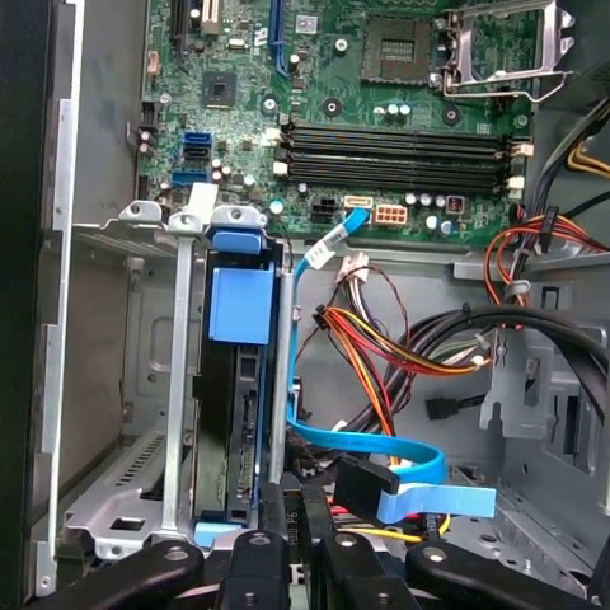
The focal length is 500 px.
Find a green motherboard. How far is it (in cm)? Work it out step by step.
Position in the image: (313, 120)
Endpoints: (142, 111), (529, 126)
Size in pixels = √((529 − 142)² + (126 − 111)²) = 387 px
True size ≈ 24.2 cm
Distance from the camera = focal length × true size ÷ size in pixels = 500 × 24.2 ÷ 387 = 31.3 cm
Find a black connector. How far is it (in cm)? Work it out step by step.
Position in the image: (361, 479)
Endpoints: (357, 516), (371, 463)
Size in pixels = √((371 − 357)² + (516 − 463)²) = 55 px
True size ≈ 1.5 cm
Distance from the camera = focal length × true size ÷ size in pixels = 500 × 1.5 ÷ 55 = 13.6 cm
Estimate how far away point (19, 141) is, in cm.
16.3
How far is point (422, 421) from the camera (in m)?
0.33
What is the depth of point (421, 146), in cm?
30.8
